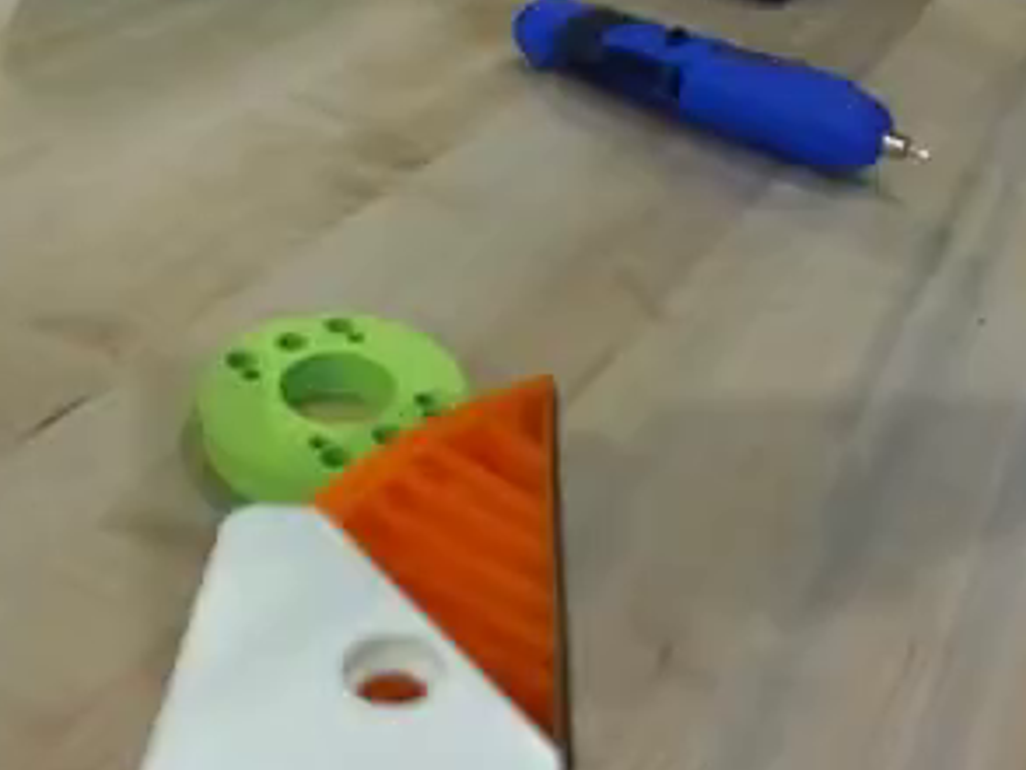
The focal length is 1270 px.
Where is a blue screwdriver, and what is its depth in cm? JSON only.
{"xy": [712, 78], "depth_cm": 65.0}
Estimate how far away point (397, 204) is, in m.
0.562
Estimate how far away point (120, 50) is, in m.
0.649
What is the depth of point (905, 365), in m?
0.512
